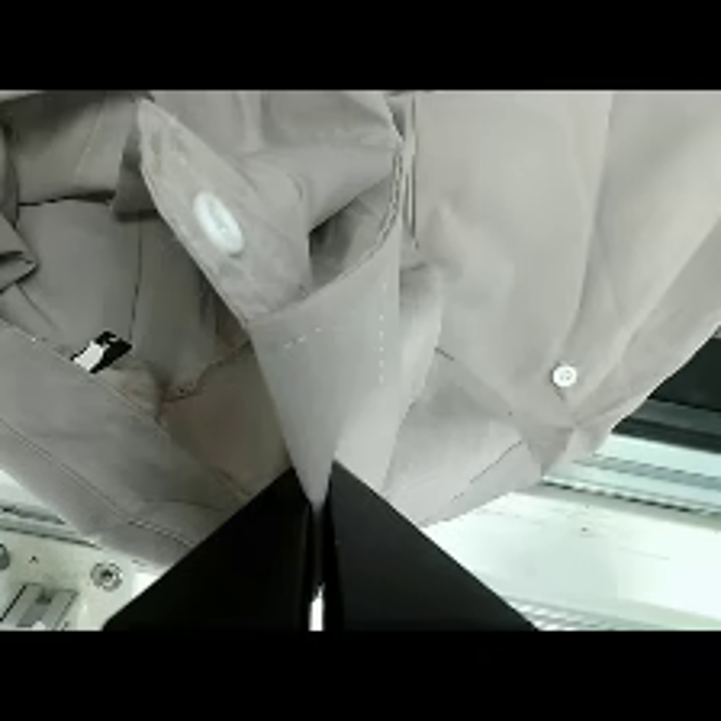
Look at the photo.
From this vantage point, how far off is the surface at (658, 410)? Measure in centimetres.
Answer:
40.4 cm
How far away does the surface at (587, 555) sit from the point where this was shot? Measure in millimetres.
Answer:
440 mm
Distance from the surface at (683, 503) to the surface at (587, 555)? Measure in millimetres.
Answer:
61 mm
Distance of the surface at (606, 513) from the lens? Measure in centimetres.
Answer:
42.9 cm
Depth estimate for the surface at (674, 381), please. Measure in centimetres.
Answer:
39.6 cm
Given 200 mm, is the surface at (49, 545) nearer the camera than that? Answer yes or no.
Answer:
no
